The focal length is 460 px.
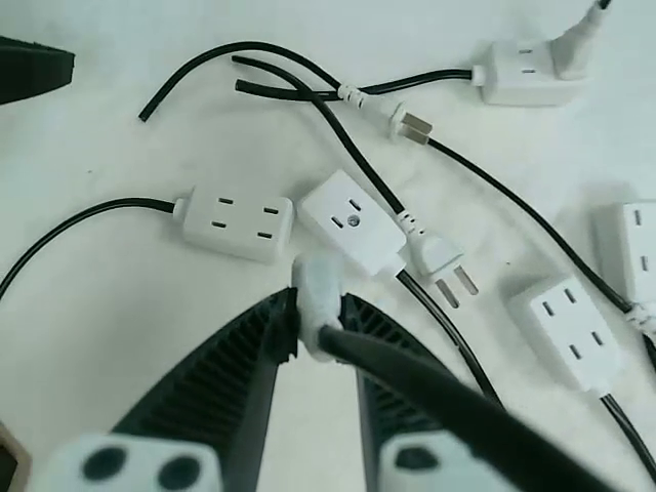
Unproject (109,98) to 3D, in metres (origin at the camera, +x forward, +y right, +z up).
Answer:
(0.242, -0.119, 0.077)

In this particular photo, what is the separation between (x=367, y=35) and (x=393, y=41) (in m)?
0.015

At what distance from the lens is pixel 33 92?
15.4 centimetres

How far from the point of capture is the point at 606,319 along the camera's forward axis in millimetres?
233

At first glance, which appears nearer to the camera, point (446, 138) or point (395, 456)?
point (395, 456)

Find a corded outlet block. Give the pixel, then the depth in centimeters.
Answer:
[230,217], 22.4 centimeters

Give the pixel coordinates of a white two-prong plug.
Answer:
[313, 283]

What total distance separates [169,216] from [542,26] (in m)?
0.238

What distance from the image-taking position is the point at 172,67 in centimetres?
25.0

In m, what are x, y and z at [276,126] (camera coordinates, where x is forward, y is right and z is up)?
(0.245, -0.032, 0.063)

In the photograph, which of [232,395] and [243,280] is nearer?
[232,395]

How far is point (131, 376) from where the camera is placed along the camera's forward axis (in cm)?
21.0

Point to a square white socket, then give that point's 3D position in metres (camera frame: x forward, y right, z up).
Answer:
[349, 221], at (0.217, 0.006, 0.011)

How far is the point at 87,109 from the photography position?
24.0 centimetres

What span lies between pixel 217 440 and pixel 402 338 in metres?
0.050

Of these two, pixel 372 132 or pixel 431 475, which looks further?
pixel 372 132

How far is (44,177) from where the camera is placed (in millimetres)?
230

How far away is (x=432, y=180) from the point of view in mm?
245

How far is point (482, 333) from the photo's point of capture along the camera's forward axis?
22.7 cm

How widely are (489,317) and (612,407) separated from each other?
0.069 metres
